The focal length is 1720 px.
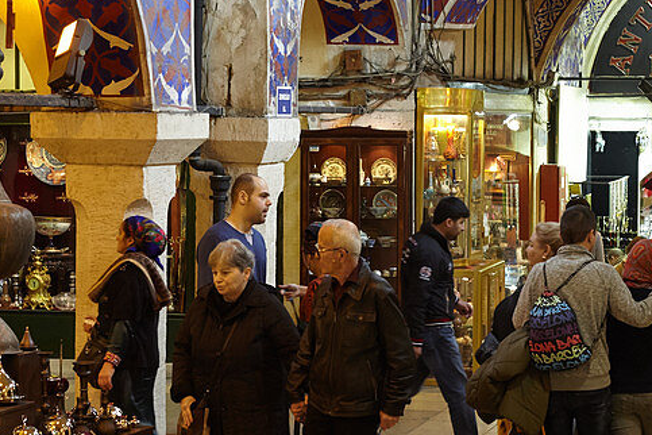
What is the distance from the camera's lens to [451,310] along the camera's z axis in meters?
9.67

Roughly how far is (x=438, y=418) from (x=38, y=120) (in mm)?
3459

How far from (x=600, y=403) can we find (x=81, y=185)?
4.22 m

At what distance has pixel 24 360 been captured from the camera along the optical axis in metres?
7.49

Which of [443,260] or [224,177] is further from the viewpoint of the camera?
[224,177]

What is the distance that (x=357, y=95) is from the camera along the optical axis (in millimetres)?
14311

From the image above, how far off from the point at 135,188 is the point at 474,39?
24.7ft

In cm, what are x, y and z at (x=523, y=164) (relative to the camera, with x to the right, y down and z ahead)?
(213, -58, 1877)

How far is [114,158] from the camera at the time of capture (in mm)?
10124

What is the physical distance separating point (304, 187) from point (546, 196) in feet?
18.9

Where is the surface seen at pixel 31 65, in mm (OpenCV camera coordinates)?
(-1717, -887, 9954)

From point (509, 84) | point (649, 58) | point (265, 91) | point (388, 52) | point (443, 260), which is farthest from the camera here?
point (649, 58)

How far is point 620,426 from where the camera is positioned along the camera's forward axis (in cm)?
726

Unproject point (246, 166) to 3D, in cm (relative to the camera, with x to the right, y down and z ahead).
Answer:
(-54, -34, 1166)

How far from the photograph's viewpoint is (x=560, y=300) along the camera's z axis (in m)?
7.10

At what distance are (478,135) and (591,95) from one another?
813 centimetres

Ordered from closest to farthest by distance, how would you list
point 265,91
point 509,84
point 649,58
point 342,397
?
point 342,397, point 265,91, point 509,84, point 649,58

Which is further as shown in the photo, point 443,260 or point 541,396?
point 443,260

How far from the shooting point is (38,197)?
47.0 feet

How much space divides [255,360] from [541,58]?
490 inches

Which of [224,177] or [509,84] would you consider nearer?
[224,177]

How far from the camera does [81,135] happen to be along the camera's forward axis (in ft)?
33.0

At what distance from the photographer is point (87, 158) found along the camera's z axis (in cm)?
1021
